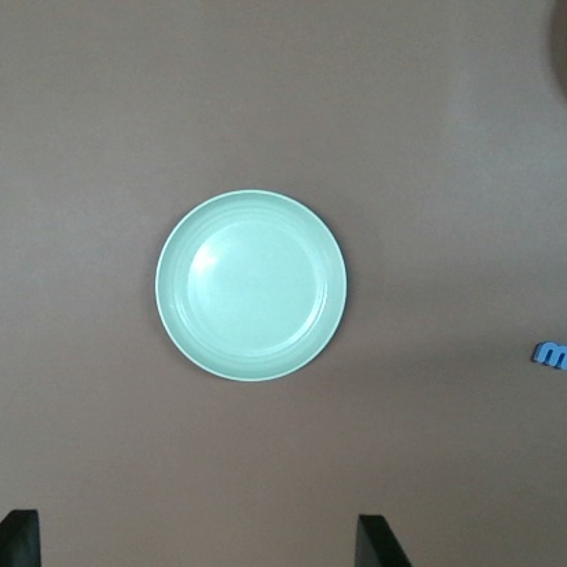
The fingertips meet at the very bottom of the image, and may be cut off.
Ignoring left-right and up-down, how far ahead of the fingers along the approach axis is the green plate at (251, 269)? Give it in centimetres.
42.6 centimetres
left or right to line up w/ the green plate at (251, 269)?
right
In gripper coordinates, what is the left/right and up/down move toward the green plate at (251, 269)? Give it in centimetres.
2.9 centimetres to the right, then 10.0 centimetres up
